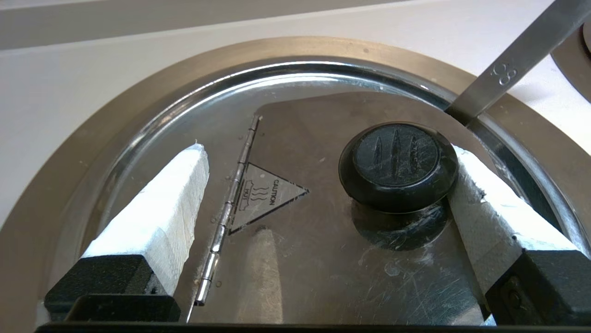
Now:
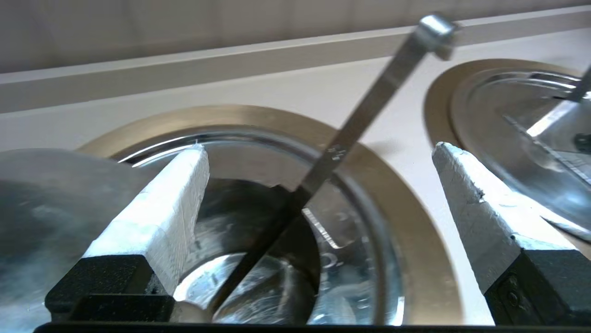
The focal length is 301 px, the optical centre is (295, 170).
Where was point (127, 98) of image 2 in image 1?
[183, 33]
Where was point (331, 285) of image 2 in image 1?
hidden
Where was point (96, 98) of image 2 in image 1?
[148, 33]
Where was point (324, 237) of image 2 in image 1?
hidden
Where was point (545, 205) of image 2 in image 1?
out of view
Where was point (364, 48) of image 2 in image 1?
out of view
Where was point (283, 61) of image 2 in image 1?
out of view
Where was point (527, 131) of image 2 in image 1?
out of view
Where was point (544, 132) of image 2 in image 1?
out of view
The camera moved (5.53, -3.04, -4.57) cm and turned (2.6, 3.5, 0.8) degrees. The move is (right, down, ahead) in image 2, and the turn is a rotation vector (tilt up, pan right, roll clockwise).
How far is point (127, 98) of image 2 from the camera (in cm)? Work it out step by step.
Same point in image 1: (183, 33)
Lens distortion: small
With the camera's turn undone = (183, 33) rotated by (-2.6, -3.5, -0.8) degrees = (162, 48)
Shift in y = 48 - 98 = -50 px
Pixels from centre = 48 - 170 = -122 px
Depth = (focal length * move down - pixels from centre * move ahead) / shift = (301 * (-3.04) - (-122) * (-4.57)) / (-50) = (-915.04 - 557.54) / (-50) = -1472.58 / (-50) = 29.5 cm
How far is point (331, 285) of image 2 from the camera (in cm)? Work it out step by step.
Same point in image 1: hidden, so can't triangulate
Depth by eye ≈ 18.5 cm
